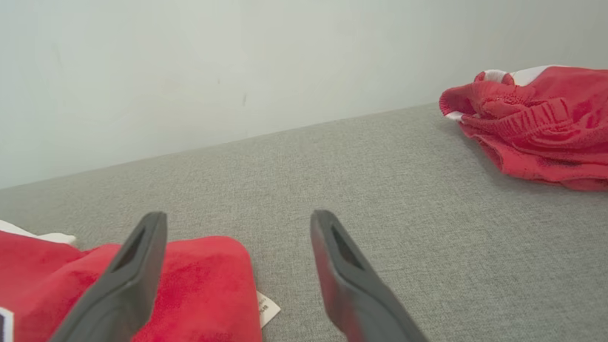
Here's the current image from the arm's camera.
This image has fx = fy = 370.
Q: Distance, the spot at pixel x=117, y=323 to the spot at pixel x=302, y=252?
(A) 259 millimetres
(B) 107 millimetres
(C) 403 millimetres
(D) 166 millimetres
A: (D)
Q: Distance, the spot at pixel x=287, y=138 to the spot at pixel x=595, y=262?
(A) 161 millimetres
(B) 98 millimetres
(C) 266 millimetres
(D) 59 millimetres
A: (C)
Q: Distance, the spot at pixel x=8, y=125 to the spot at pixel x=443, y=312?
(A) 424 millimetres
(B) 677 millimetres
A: (B)
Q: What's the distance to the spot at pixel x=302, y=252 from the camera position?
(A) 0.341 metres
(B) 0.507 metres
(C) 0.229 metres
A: (C)
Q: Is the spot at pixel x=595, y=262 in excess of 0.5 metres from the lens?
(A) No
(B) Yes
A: (A)
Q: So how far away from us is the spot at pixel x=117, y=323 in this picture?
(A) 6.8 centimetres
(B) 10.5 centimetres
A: (A)
